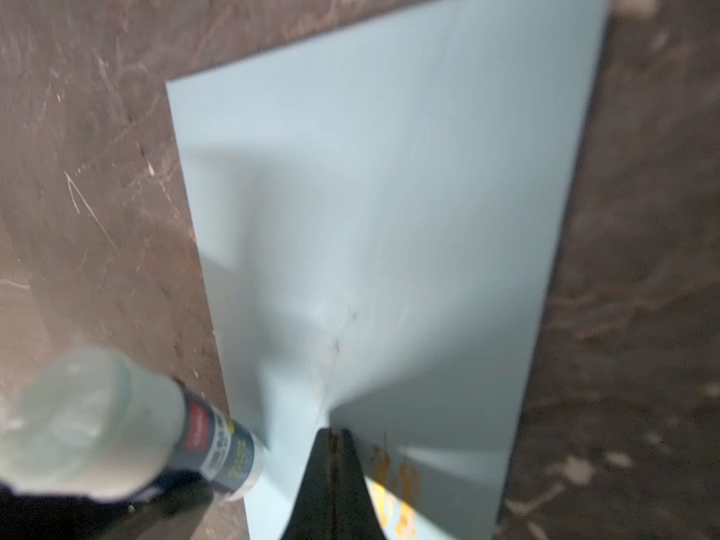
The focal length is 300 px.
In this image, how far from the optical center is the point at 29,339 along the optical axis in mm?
464

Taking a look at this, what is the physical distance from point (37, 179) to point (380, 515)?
0.315 meters

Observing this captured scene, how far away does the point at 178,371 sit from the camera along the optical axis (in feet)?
0.529

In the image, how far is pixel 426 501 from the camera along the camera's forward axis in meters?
0.084

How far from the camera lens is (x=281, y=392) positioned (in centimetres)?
10.8

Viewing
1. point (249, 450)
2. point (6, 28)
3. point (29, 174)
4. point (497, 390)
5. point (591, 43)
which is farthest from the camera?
point (29, 174)

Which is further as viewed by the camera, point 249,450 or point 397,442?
point 249,450

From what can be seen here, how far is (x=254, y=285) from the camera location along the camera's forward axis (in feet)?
0.323

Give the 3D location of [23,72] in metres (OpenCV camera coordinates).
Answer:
(-0.203, -0.112, 0.166)

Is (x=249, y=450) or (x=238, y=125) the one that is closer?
(x=238, y=125)

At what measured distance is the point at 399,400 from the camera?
0.257ft

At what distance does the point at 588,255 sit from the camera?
0.051 metres

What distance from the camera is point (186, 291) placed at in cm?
12.9

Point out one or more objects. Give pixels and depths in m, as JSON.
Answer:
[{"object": "envelope", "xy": [389, 187], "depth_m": 0.063}, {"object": "glue stick", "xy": [110, 421], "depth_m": 0.050}]

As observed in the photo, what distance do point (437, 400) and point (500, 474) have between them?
19mm

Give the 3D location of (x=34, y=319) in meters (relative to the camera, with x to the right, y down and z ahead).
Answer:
(-0.550, 0.078, 0.465)

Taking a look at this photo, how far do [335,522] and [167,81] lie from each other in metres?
0.126

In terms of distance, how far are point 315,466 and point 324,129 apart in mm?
76
